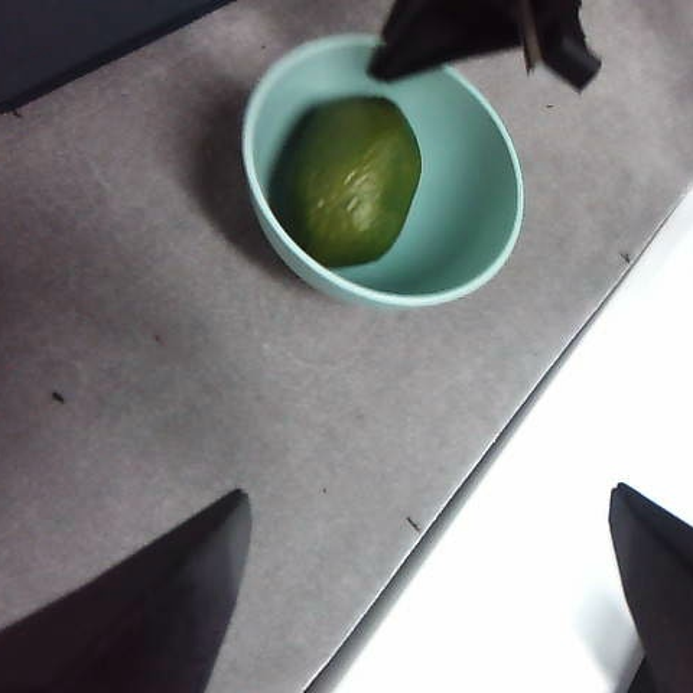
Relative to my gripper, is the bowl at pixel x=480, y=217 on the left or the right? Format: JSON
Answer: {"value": "right"}
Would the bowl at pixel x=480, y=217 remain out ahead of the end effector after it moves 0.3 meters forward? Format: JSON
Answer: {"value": false}
